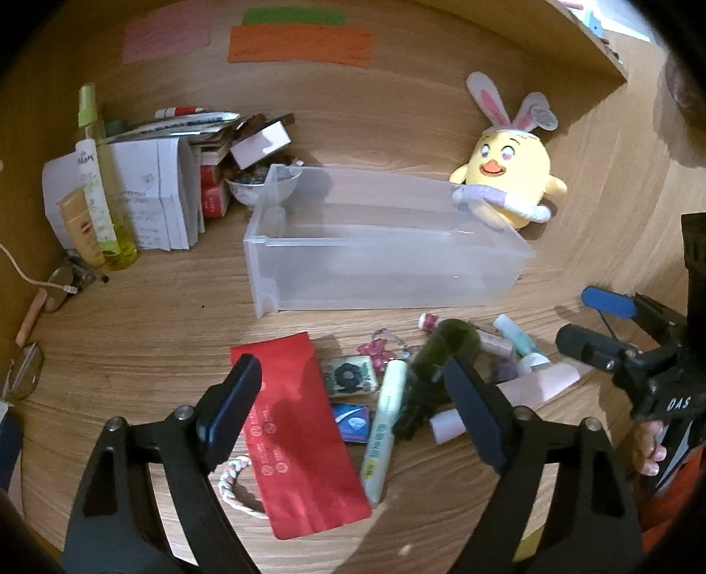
The range from the camera to the spot at 231,308 is 22.2 cm.
Measured point to point, the spot at 335,62 and the spot at 218,222 are 28.5 cm apart.
Along the camera's viewing axis, the spot at 173,296 is 22.1 cm out.
In this photo, of the spot at 187,338 and the spot at 335,62, the more distant one is the spot at 335,62.
The distance between the lens and the spot at 218,222 is 32.4 cm.
The distance of the spot at 524,359 from the spot at 173,296 is about 32.4 cm.
Measured from the camera, the spot at 497,428 is 6.3 cm away.
